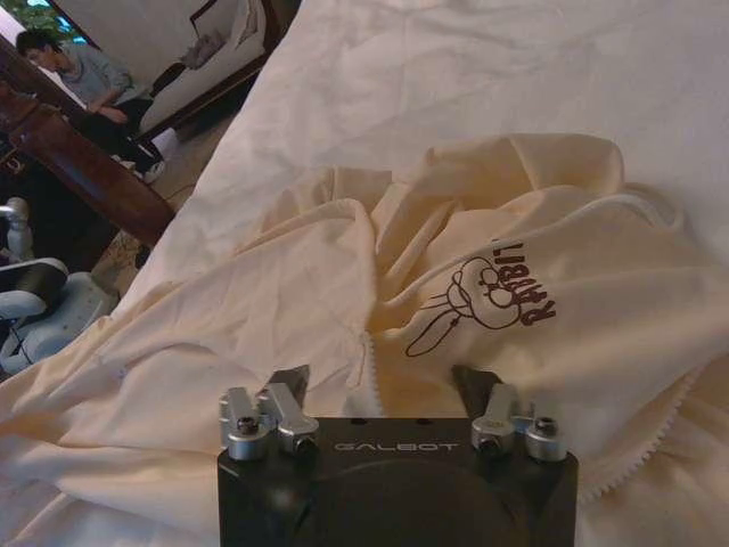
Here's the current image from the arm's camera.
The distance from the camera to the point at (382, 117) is 51.0 centimetres.
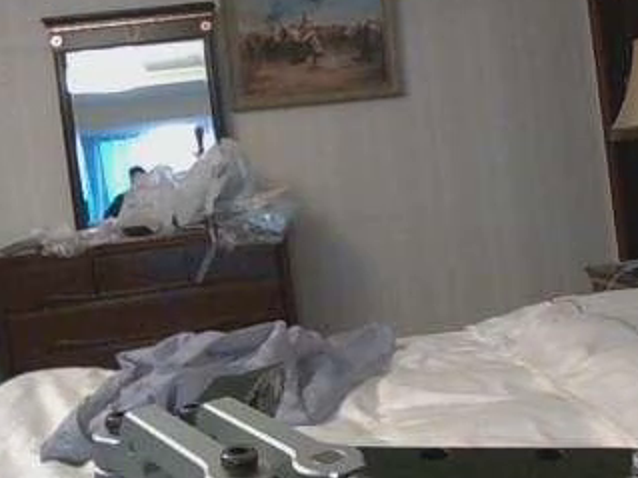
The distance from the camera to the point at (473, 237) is 375.9 centimetres.
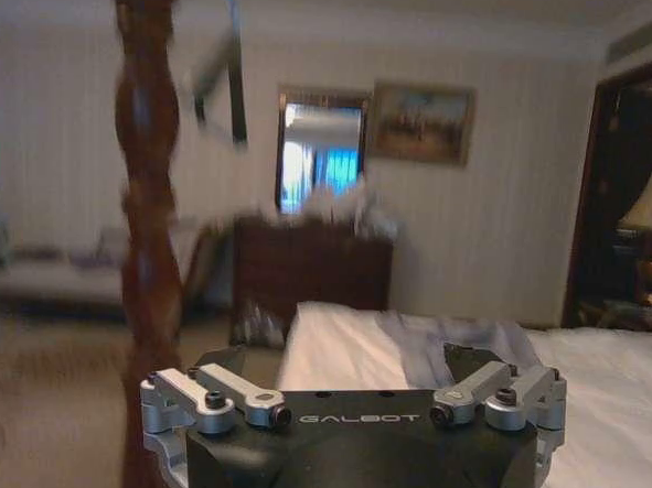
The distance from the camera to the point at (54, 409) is 203.2 centimetres.
